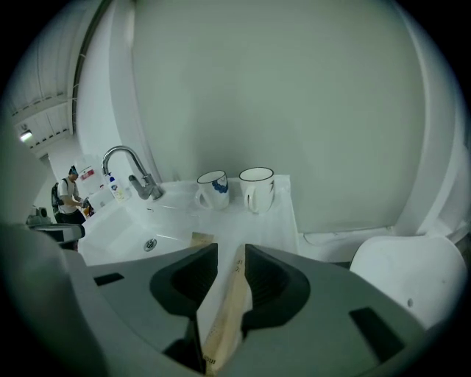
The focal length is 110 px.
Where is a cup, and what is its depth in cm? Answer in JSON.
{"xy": [257, 181], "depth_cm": 21.2}
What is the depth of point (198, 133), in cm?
43.9
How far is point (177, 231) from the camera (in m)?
0.364
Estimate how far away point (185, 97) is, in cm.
36.8
